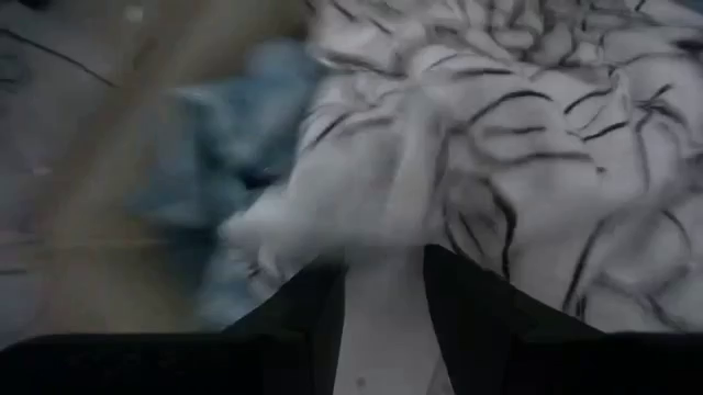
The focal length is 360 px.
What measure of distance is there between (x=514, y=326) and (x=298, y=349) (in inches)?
1.46

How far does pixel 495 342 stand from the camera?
6.5cm

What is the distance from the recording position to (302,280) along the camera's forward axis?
0.08 m

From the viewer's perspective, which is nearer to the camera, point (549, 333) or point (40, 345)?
point (40, 345)

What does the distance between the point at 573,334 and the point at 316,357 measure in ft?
0.14

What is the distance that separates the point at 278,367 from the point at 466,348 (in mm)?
50

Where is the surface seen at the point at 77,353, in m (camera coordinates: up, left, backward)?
(-0.015, 0.028, -0.036)

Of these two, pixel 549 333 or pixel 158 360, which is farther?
pixel 549 333

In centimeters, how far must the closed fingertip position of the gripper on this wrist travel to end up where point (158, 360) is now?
8.0

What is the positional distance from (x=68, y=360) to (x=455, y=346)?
0.240ft

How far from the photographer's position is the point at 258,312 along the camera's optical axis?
6.6 centimetres

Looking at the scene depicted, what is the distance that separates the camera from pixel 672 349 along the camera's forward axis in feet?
0.12

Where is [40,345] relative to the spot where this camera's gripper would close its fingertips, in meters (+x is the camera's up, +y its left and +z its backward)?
(0.005, 0.042, 0.074)

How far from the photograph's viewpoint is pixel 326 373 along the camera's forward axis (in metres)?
0.08

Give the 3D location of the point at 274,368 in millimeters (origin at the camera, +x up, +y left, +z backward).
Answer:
(-19, 9, -41)

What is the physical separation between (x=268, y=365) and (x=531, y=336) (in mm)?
42

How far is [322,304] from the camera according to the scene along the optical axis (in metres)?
0.07

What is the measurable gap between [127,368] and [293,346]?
2.1 cm

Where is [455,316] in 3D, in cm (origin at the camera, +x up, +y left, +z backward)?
(-2.7, -2.3, -8.2)

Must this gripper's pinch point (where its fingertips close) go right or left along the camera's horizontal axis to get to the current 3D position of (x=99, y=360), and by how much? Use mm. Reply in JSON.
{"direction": "left", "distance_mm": 36}

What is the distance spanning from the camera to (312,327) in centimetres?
6.2

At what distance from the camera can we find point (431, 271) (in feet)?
0.32

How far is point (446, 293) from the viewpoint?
0.09 meters
